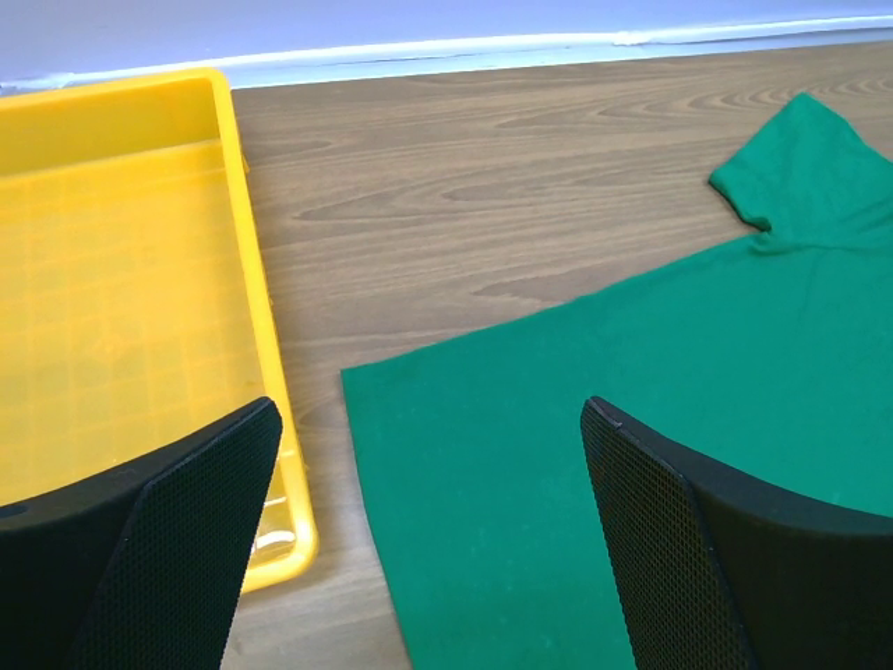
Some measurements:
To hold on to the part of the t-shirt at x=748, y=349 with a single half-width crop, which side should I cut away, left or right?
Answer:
left
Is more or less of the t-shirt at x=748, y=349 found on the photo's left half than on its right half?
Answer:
less
